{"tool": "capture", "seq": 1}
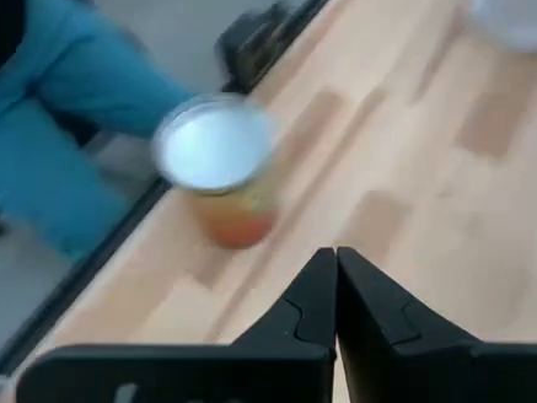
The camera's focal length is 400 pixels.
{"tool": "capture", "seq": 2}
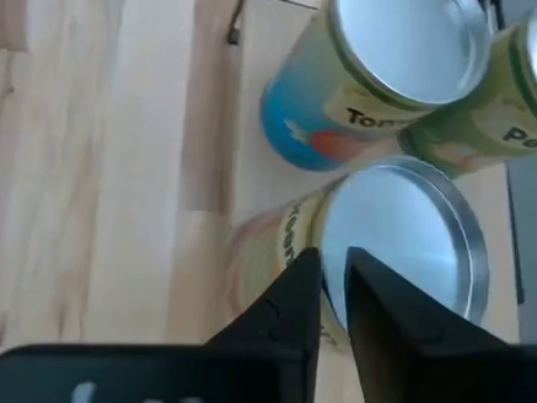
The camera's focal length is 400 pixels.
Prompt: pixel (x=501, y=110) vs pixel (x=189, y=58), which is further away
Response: pixel (x=189, y=58)

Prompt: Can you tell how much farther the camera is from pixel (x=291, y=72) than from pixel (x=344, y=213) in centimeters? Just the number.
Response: 7.0

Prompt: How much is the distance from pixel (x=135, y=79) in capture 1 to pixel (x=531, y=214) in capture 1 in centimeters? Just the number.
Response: 69.3

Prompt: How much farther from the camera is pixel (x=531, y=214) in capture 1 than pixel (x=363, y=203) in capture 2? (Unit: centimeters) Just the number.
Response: 18.4

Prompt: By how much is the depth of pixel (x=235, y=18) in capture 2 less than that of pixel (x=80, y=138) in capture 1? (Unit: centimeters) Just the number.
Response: 52.3

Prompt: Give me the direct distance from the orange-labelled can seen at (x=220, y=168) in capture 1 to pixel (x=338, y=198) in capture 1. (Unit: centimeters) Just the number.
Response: 12.7

